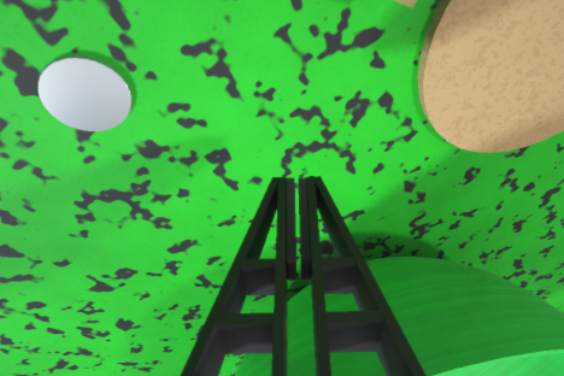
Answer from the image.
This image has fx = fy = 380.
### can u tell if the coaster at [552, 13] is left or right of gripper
right

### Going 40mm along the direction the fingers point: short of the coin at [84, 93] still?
no

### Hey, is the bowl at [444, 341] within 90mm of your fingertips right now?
yes

